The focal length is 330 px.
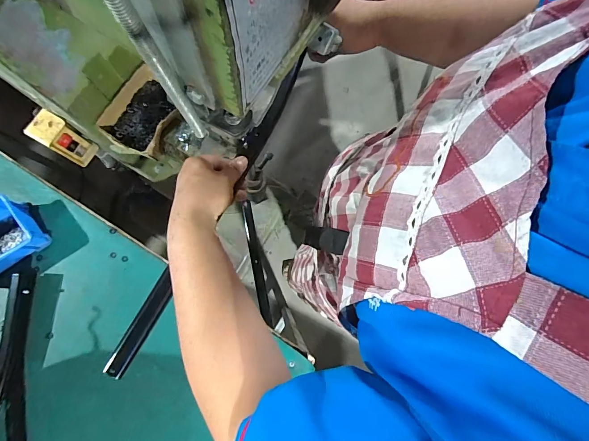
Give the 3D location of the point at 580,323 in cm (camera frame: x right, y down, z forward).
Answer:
(11.8, 4.3, 13.5)

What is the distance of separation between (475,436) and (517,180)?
0.127 metres

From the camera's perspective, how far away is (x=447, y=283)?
0.181 meters

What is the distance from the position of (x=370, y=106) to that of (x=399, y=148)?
4.447 ft

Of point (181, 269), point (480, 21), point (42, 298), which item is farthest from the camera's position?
point (42, 298)

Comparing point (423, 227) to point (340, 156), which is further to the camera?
point (340, 156)

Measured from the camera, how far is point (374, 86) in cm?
150.2

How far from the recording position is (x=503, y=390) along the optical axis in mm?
145

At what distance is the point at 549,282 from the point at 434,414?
0.087 metres

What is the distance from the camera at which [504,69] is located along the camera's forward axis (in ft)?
0.704

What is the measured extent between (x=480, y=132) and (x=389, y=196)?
69mm

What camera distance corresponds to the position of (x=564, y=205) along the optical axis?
0.523 feet

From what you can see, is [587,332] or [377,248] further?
[377,248]

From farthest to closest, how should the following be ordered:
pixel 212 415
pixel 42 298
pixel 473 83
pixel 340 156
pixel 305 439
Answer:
1. pixel 42 298
2. pixel 340 156
3. pixel 212 415
4. pixel 473 83
5. pixel 305 439

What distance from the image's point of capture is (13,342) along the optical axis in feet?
1.861

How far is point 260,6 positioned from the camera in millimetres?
150

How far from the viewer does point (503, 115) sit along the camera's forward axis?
0.598ft

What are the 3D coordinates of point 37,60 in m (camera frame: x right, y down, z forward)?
(-0.307, -0.191, 0.391)

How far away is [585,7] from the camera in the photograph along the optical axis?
0.657ft

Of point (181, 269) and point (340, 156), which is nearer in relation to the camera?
point (181, 269)

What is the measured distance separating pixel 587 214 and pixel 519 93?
7.3 centimetres

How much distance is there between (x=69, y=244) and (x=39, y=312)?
12.1 cm

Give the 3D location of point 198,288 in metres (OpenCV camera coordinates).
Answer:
(-0.086, 0.061, 0.291)
